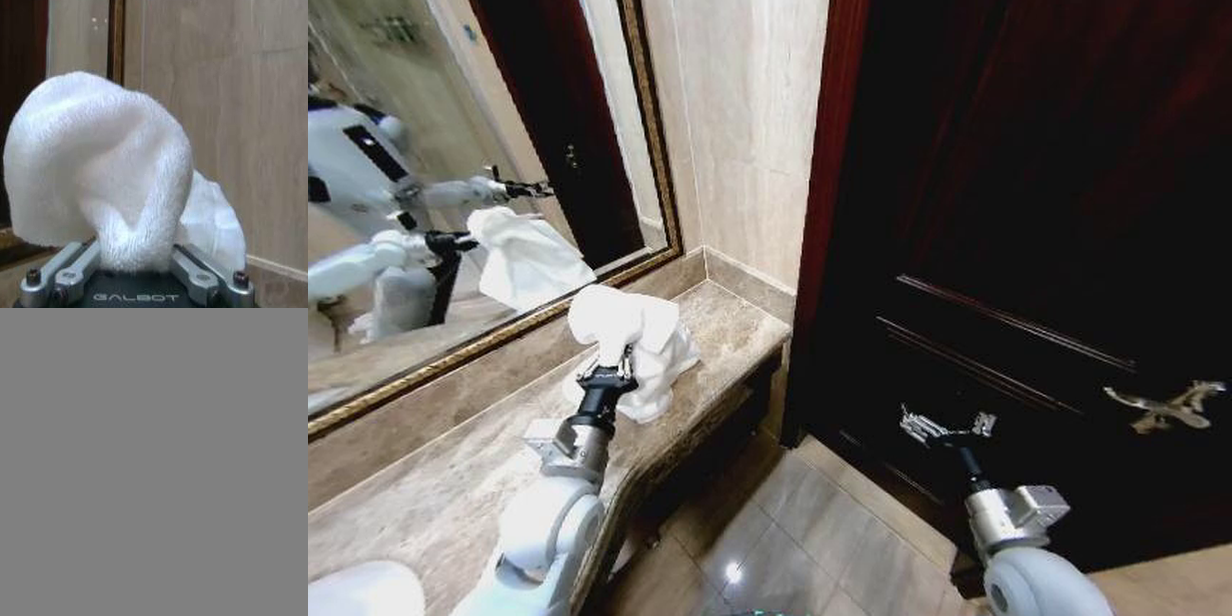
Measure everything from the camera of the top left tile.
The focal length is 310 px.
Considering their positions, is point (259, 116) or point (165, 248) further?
point (259, 116)

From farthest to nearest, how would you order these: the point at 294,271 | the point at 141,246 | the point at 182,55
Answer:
the point at 182,55, the point at 294,271, the point at 141,246

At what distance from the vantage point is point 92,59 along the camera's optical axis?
839 mm

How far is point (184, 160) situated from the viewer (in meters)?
0.185

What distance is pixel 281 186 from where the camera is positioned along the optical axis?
0.590m

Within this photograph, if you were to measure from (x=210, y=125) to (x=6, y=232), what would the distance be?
0.421m

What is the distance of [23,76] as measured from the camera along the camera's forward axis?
1131 millimetres

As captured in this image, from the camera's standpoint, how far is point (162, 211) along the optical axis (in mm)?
176

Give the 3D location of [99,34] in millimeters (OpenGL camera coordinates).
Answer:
(-152, 247, -829)

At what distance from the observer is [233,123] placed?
2.085 ft

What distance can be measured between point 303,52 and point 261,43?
7.2cm

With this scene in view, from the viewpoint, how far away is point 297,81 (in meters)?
0.578

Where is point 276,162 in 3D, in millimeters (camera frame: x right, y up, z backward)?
(216, -11, -595)

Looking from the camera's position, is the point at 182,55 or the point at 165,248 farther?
the point at 182,55

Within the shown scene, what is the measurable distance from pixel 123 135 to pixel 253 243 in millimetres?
488

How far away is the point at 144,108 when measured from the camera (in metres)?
0.188

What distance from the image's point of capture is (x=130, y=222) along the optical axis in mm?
183

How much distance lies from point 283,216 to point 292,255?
5.0 centimetres

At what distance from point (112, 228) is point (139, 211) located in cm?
1.7

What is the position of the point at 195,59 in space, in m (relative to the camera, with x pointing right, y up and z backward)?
(0.086, 0.154, -0.680)

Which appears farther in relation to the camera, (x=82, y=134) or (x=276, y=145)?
(x=276, y=145)

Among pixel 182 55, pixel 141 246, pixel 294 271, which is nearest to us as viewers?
pixel 141 246

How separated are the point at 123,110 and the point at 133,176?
30 millimetres
